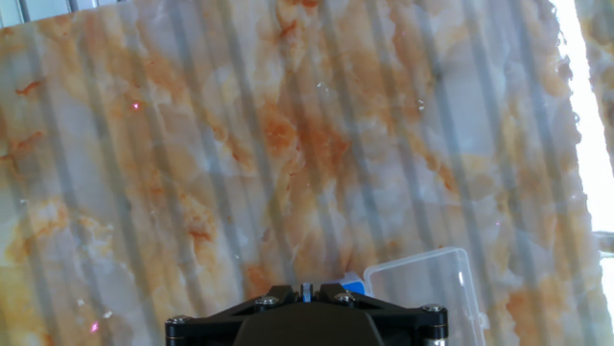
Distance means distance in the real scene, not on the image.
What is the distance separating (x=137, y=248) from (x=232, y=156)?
110mm

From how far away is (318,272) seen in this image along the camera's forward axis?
369 millimetres

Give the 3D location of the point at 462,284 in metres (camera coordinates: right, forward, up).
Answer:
(0.131, 0.374, -0.090)

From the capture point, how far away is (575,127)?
37.6 centimetres

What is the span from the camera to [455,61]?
1.217 ft

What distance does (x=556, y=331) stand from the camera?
0.379 metres

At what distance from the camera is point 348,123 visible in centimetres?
36.8

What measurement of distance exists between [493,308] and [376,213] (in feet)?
0.428

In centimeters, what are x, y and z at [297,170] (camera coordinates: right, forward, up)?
(-1.1, 36.7, 0.8)

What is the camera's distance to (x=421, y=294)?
0.368 meters

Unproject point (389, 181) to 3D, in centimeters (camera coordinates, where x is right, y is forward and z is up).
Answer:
(6.7, 37.1, -0.1)

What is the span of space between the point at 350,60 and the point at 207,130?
0.134m

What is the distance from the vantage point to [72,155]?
1.176ft

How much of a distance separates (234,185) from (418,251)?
0.167 metres

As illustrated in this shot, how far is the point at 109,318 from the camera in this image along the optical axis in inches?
14.28

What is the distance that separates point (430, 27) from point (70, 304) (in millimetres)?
380

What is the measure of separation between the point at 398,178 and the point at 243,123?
0.140 meters

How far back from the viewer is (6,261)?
1.174 feet
